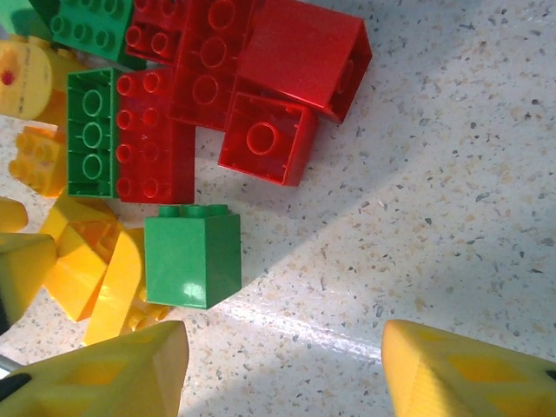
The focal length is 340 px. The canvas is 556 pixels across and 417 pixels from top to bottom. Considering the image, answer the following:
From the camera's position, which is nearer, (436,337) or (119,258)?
(436,337)

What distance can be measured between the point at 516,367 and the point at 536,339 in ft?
0.27

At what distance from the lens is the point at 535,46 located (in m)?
0.12

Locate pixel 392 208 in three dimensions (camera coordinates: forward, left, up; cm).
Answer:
(14.2, -4.7, 0.1)

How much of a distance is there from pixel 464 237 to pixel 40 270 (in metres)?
0.18

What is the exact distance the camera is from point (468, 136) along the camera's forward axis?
131 mm

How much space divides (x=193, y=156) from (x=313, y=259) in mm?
78

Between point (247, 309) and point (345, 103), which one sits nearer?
point (345, 103)

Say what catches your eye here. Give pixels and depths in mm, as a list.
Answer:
- green brick (193, 256): 140 mm

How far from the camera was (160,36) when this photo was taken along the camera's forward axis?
0.15 m

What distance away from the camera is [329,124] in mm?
149

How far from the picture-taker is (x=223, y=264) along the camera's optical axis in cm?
15.1

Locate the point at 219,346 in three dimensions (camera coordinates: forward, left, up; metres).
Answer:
(0.175, 0.031, -0.069)

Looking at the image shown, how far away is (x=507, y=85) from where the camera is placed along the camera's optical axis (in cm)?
12.5

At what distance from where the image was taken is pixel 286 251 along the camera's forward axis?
16.0 cm

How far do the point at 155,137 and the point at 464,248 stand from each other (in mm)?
141

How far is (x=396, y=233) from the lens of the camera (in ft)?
0.47

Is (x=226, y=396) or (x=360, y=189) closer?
(x=360, y=189)
